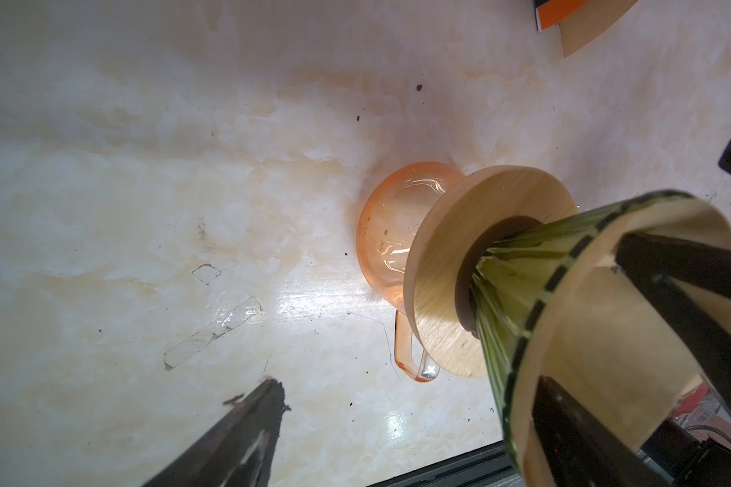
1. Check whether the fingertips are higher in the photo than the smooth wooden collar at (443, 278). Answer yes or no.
No.
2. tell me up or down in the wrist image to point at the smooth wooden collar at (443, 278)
Up.
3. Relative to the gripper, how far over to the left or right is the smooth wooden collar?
Right by 1.8 centimeters.
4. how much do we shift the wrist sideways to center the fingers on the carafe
Left by 0.8 centimeters.
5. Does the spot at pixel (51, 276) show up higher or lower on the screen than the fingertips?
Higher.
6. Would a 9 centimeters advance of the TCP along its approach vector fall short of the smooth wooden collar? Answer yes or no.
No.
